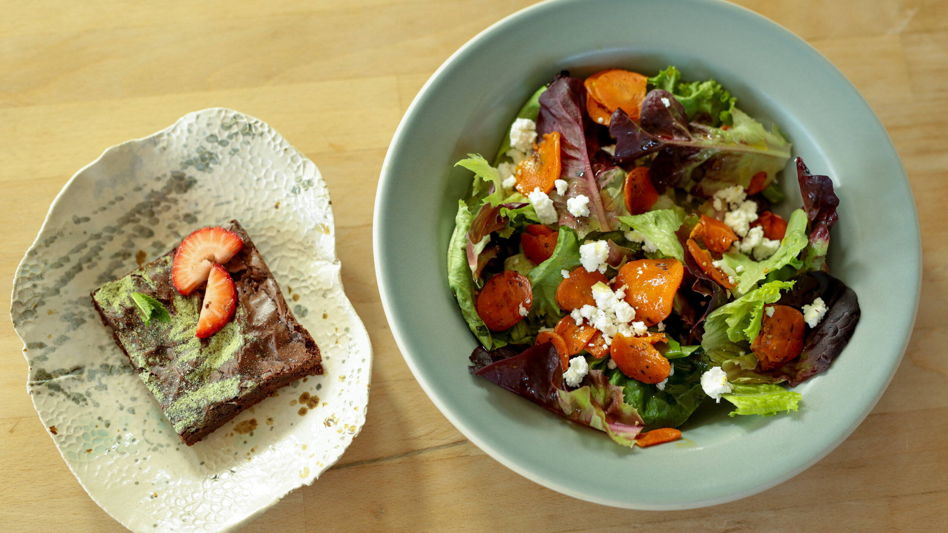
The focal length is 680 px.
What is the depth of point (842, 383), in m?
0.261
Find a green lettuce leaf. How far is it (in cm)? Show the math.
Position in the image: (465, 276)
Endpoints: (459, 200), (487, 348)
Span in pixels = √((487 − 459)² + (348 − 200)²) = 151 px
Physical span ≈ 5.9 cm
Distance = focal length × physical span ÷ span in pixels = 680 × 5.9 ÷ 151 = 26.6 cm
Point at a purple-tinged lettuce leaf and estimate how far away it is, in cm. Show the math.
Position in the image: (697, 146)
Endpoints: (609, 129), (784, 163)
Span in pixels = √((784 − 609)² + (163 − 129)²) = 178 px
Physical span ≈ 7.5 cm
Distance = focal length × physical span ÷ span in pixels = 680 × 7.5 ÷ 178 = 28.7 cm
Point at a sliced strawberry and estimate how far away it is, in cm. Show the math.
Position in the image: (217, 303)
Endpoints: (207, 337), (225, 268)
Span in pixels = √((225 − 207)² + (337 − 268)²) = 71 px
Physical span ≈ 3.1 cm
Distance = focal length × physical span ÷ span in pixels = 680 × 3.1 ÷ 71 = 29.7 cm
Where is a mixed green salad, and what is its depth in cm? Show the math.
Position in the image: (645, 257)
Endpoints: (457, 163), (849, 337)
Span in pixels = √((849 − 457)² + (337 − 163)²) = 429 px
Physical span ≈ 17.4 cm
Distance = focal length × physical span ÷ span in pixels = 680 × 17.4 ÷ 429 = 27.6 cm
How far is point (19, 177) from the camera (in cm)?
32.3
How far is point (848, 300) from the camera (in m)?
0.265
